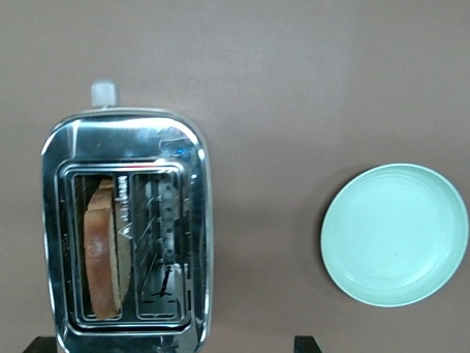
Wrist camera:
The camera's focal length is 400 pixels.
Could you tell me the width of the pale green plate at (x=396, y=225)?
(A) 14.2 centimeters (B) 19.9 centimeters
(B) 19.9 centimeters
